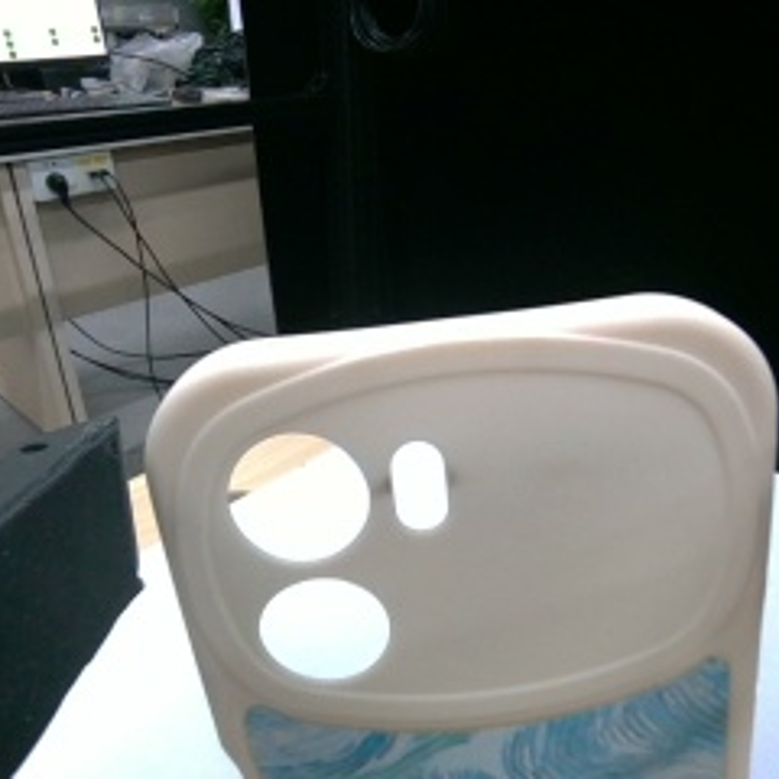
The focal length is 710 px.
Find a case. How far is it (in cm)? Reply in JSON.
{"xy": [469, 537], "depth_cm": 8.2}
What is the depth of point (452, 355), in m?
0.076
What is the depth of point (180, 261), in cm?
169.9
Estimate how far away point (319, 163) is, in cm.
132.6
